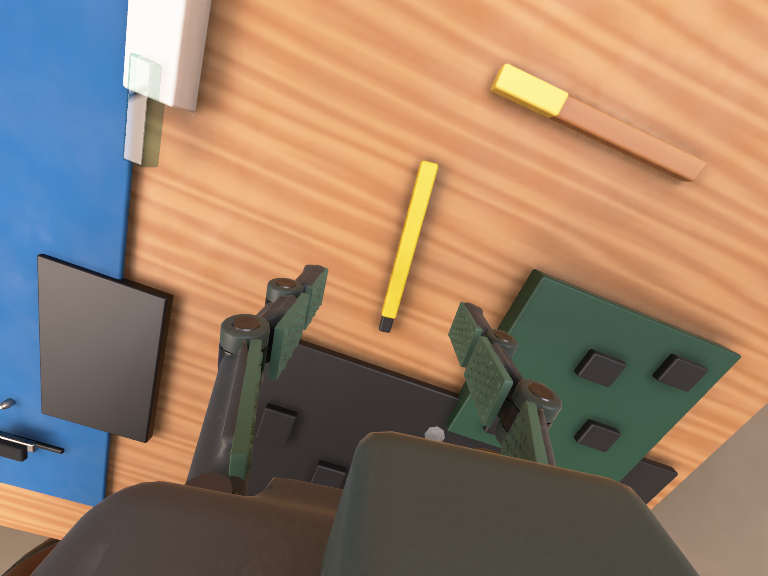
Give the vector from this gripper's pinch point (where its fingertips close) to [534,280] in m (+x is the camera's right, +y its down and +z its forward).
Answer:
(0.109, -0.021, 0.060)

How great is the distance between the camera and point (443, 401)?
10.97 inches

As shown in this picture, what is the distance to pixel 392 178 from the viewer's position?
0.222 meters

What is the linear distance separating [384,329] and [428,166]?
129 millimetres

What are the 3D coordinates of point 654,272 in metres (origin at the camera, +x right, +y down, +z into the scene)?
(0.212, -0.012, 0.242)

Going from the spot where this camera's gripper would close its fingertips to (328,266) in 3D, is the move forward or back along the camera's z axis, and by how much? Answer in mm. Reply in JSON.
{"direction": "forward", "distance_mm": 76}

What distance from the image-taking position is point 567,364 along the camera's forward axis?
249 millimetres

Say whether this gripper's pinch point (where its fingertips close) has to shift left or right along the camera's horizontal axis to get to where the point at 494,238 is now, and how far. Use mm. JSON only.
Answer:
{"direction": "right", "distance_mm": 81}

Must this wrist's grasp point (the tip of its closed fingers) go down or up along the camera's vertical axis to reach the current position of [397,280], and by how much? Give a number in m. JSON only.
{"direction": "up", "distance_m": 0.021}

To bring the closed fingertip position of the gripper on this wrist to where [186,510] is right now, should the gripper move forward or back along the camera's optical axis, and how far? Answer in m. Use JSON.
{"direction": "back", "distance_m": 0.132}

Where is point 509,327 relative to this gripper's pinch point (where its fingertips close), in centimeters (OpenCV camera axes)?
(9.4, 1.5, 7.0)

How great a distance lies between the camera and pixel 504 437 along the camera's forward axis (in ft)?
0.392

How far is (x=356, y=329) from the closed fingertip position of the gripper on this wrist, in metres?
0.102

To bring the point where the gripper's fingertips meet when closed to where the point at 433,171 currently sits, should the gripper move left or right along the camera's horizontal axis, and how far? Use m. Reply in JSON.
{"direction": "right", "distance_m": 0.030}

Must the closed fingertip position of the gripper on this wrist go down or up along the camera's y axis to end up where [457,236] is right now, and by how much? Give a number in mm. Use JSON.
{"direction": "up", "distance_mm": 55}

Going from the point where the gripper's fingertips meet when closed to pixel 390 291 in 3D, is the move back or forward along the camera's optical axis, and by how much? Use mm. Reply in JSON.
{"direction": "forward", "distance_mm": 69}

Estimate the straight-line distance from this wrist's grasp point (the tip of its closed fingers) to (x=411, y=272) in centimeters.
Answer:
8.3

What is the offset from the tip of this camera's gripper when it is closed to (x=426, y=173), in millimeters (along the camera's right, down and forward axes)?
(25, -93, 37)
